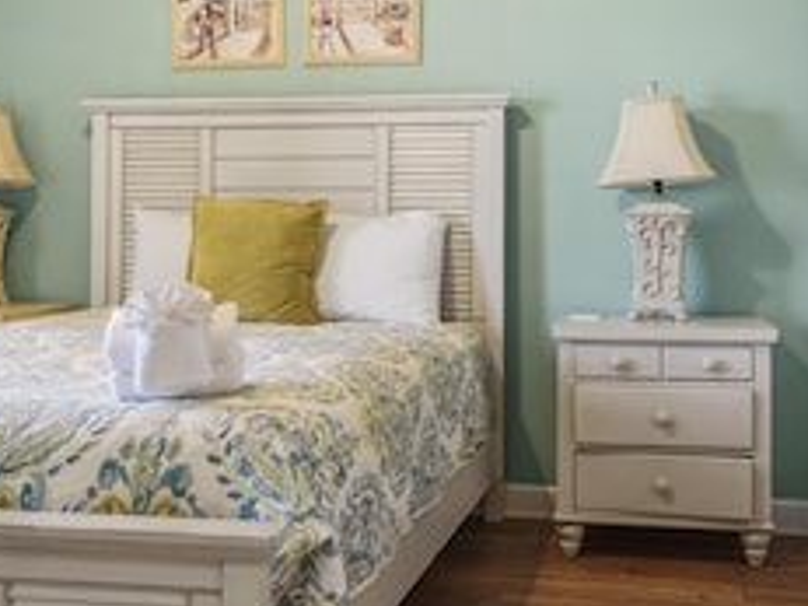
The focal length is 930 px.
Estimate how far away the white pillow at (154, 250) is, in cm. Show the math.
Edges: (187, 208), (127, 293)
True size: about 36.7 cm
Size in pixels = sqrt((187 - 127)^2 + (293 - 208)^2) = 104 px
Distance = focal length * true size / size in pixels = 930 * 36.7 / 104 = 328.2 cm
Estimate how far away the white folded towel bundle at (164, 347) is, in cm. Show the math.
Edges: (102, 341), (241, 341)
True size: about 25.2 cm
Size in pixels = 241 - 102 = 139 px
Distance = focal length * true size / size in pixels = 930 * 25.2 / 139 = 168.6 cm
